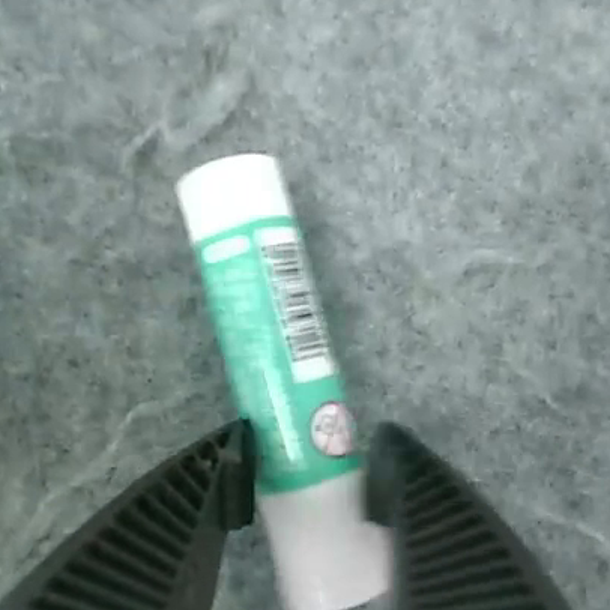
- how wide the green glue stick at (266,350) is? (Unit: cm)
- Somewhere near 2.0 cm.
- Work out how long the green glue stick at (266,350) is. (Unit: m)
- Somewhere around 0.084 m.
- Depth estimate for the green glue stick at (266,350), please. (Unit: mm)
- 123 mm.
